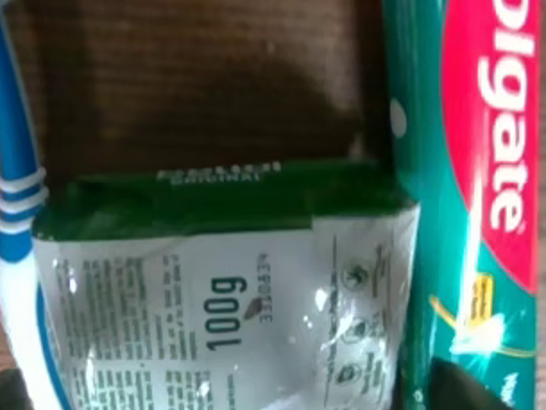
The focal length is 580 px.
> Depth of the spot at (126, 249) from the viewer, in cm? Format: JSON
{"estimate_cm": 7.7}
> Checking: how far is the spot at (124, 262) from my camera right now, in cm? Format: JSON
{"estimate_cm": 7.8}
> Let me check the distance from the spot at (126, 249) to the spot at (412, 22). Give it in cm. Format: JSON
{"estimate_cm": 5.2}
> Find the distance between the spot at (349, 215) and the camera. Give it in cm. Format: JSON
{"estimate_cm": 8.1}
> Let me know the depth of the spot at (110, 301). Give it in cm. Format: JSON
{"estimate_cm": 7.9}
